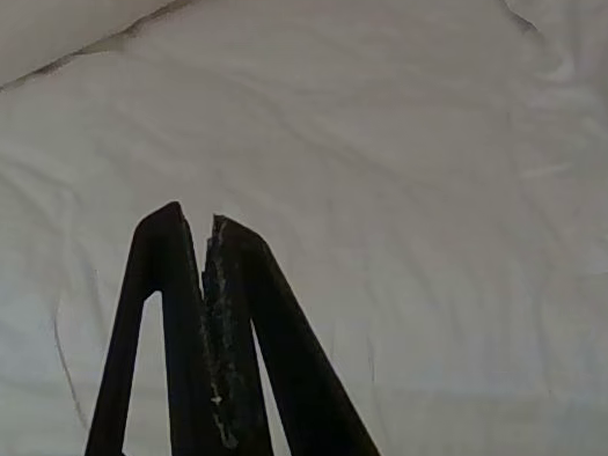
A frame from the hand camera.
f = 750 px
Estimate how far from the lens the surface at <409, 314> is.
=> ~42.8 cm.
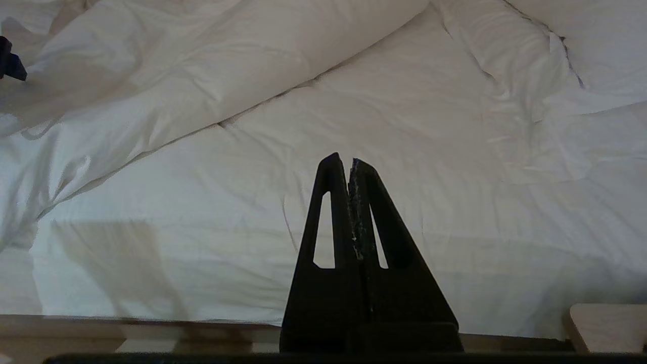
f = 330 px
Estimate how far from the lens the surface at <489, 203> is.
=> ~40.9 cm.
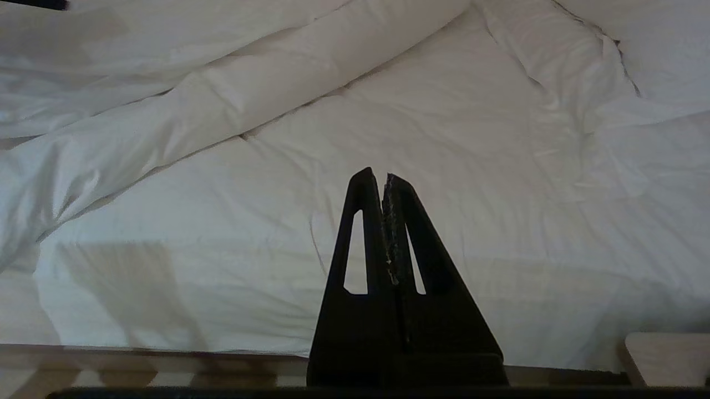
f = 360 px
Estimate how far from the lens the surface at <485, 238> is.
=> ~40.2 cm.
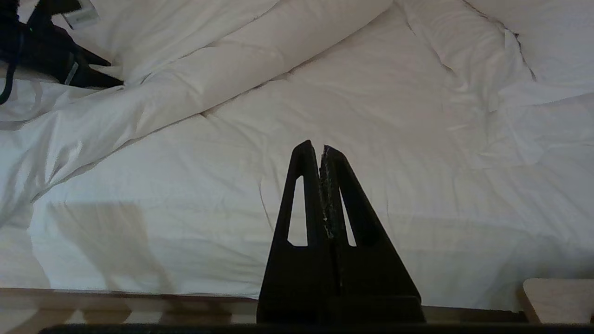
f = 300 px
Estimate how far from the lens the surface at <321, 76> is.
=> ~61.5 cm.
